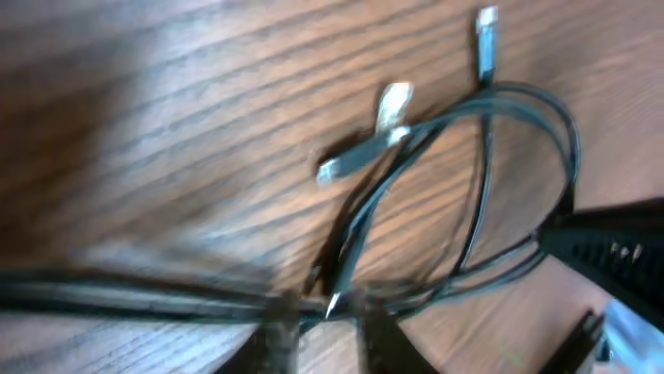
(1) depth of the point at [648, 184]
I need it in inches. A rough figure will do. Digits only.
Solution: 18
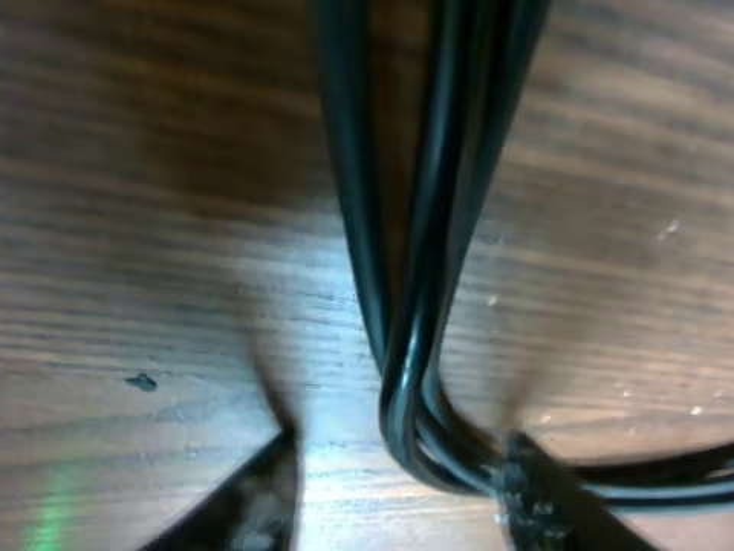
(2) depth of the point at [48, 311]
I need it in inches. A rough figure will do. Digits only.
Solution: 3
